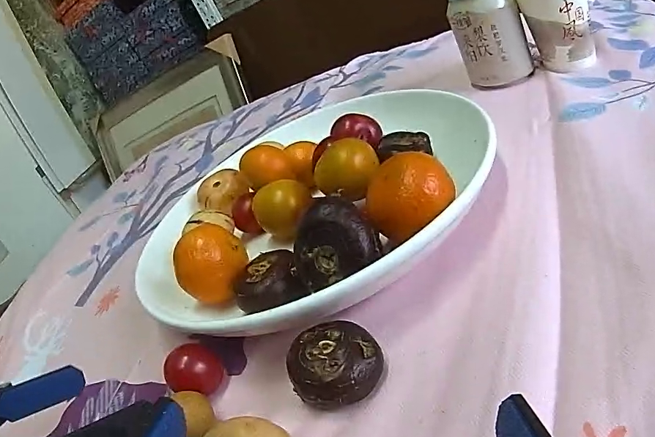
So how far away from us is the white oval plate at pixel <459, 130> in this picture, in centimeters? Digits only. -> 28.4
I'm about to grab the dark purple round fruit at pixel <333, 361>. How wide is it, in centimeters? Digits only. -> 4.1
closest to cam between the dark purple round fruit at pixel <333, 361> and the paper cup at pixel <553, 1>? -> dark purple round fruit
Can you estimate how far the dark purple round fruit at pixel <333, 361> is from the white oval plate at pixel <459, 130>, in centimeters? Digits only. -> 18.7
